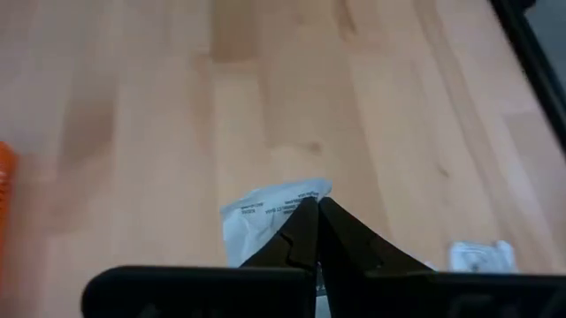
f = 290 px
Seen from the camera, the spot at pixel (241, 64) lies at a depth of 29 cm.
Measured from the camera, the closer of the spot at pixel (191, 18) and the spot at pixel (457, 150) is the spot at pixel (457, 150).
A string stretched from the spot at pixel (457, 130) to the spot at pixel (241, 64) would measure 22 cm.
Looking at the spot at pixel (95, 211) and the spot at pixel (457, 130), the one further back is the spot at pixel (457, 130).
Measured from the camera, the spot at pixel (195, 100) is 28 cm away.
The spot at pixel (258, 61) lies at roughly 29 cm from the camera.
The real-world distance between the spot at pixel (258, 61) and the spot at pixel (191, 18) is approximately 9 cm.
